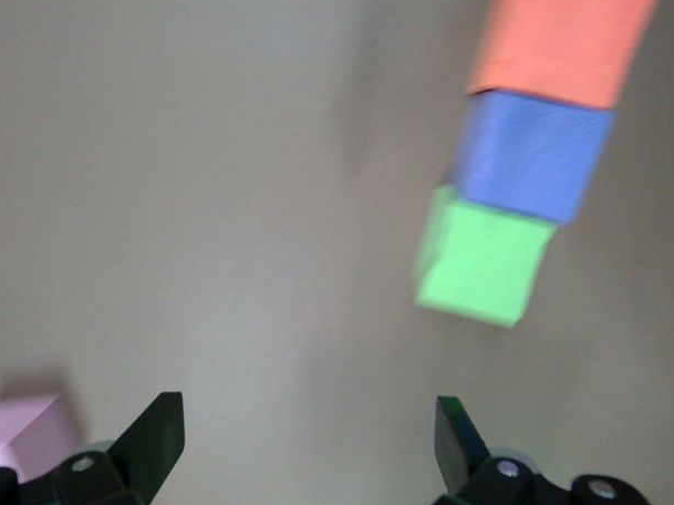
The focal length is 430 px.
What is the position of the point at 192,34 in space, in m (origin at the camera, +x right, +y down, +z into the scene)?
(-0.088, -0.131, 0.259)

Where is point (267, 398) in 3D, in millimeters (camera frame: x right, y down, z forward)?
(-55, 114, 335)

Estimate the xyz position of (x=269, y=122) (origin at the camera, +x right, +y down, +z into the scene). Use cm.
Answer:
(-4.3, -8.2, 27.1)

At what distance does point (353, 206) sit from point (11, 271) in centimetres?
25.6

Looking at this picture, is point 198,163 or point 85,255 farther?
point 85,255

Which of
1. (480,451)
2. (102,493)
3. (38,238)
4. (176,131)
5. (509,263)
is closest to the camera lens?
(102,493)

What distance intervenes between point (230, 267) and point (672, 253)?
0.299 meters

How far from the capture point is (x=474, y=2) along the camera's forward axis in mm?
245

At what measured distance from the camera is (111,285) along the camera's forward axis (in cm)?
31.2

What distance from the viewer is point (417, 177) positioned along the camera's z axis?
0.909 ft

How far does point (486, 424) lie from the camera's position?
0.332m

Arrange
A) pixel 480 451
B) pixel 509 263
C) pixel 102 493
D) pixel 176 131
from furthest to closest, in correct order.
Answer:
pixel 176 131 > pixel 509 263 > pixel 480 451 > pixel 102 493

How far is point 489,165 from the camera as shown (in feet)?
0.713

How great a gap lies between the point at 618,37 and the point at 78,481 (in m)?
0.262

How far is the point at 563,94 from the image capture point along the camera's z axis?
8.06 inches

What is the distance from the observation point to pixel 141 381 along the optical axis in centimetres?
33.6

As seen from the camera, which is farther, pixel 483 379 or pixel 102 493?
pixel 483 379

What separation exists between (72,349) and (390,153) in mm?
283

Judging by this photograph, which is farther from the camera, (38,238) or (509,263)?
(38,238)

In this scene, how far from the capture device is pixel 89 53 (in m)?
0.265

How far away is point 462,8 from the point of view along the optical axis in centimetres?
24.7

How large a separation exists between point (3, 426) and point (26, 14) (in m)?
0.301

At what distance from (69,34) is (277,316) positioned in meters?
0.222
